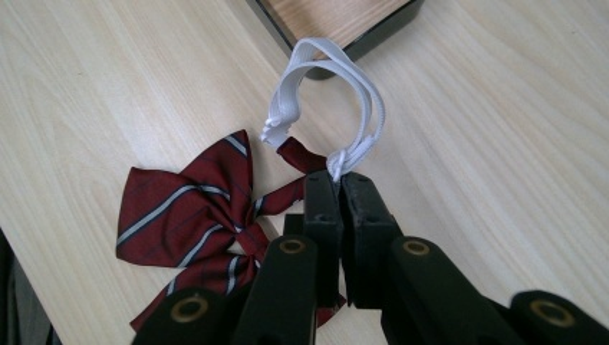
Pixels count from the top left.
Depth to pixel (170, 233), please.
19.9 cm
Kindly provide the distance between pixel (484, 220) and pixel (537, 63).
10.7 cm
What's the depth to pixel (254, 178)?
20.6 cm
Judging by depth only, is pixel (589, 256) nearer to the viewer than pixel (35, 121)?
yep
